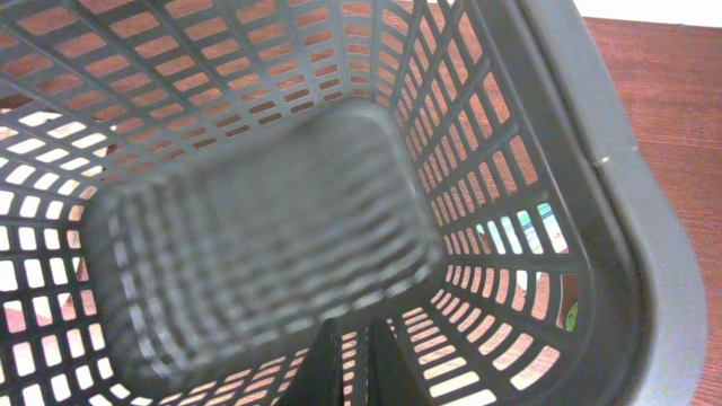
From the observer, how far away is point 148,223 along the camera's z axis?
398mm

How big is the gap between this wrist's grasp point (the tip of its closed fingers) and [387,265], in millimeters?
289

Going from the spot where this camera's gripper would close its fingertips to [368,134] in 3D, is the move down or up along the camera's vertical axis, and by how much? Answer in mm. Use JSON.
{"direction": "up", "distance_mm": 108}

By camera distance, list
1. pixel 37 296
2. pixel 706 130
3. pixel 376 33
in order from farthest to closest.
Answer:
pixel 706 130, pixel 37 296, pixel 376 33

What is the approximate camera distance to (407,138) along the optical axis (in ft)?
1.221

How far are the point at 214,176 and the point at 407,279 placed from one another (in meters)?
0.236

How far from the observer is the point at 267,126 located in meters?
0.404

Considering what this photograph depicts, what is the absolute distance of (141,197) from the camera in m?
0.402

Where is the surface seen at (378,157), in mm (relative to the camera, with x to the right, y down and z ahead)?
(22, -48, 395)

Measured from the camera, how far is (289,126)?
1.324 ft

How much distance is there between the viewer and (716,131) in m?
0.411

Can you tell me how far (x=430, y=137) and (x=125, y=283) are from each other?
0.351m

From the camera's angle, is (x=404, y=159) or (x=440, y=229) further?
(x=404, y=159)

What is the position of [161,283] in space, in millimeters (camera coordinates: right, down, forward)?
(-209, 87, 389)

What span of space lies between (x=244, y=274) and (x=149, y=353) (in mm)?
128

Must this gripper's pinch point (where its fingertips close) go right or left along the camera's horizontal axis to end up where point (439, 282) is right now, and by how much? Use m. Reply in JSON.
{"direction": "right", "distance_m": 0.083}

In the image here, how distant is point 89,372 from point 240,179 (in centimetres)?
22.9

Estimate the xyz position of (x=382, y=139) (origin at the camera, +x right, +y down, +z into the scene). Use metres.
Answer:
(0.027, -0.068, 0.396)

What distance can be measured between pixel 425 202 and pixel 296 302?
17.0 cm

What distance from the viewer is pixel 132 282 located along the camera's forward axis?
391mm

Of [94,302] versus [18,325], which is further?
[94,302]

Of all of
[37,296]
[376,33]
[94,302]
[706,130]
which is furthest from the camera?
[706,130]

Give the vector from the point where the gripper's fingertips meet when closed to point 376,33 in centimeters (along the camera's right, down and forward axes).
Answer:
(1.5, -16.6, 18.8)

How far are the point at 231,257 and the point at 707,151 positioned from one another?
1.772 feet

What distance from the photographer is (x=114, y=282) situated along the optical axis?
388 mm

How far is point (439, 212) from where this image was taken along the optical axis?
35.1cm
